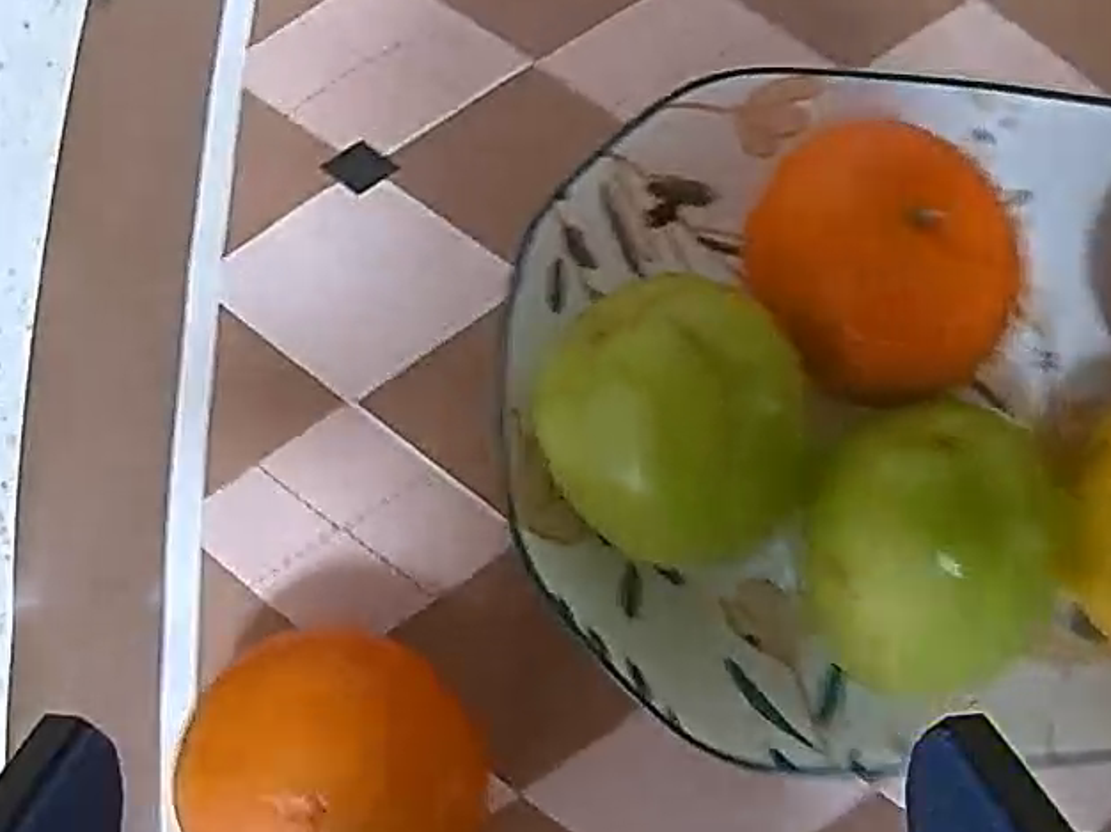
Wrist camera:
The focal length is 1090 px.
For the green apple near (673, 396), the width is five centimetres.
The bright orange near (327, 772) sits nineteen centimetres from the camera.
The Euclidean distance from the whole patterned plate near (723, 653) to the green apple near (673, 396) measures seven centimetres.
